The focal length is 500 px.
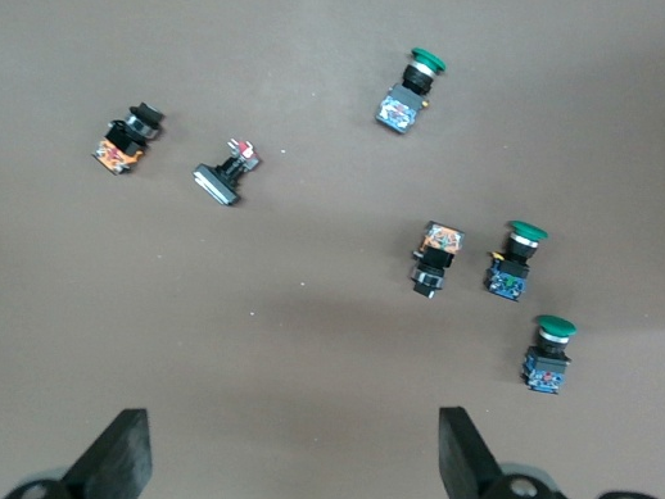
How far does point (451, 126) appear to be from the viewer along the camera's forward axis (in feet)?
1.68

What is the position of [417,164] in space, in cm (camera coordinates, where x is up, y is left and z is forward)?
(8.9, -8.9, 52.0)

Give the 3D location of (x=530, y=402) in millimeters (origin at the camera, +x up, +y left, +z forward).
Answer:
(-174, -225, 567)

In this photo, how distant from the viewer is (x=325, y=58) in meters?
0.50

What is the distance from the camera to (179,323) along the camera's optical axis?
0.57 m

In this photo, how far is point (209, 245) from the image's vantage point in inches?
21.55

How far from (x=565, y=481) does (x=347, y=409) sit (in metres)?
0.27

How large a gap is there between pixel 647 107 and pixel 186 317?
536mm

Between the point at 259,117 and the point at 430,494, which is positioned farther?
the point at 430,494

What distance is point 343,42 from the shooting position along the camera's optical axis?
0.50 m

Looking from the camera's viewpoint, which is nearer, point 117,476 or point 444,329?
point 117,476

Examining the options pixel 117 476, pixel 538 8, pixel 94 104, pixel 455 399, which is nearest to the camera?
pixel 117 476

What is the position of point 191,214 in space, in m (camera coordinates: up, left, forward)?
(0.038, 0.154, 0.542)

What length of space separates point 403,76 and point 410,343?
11.24 inches

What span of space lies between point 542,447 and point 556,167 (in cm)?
32.1

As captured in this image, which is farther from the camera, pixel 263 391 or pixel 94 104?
pixel 263 391

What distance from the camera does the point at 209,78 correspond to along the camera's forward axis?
0.51 m

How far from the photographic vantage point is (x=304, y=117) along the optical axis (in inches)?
20.31

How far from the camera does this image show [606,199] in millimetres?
519

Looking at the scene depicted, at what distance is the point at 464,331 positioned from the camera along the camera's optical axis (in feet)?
1.82

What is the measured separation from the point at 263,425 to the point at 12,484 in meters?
0.34

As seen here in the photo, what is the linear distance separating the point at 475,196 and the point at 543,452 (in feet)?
1.02

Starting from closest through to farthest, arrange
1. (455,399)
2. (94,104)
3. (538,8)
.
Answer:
(538,8) < (94,104) < (455,399)
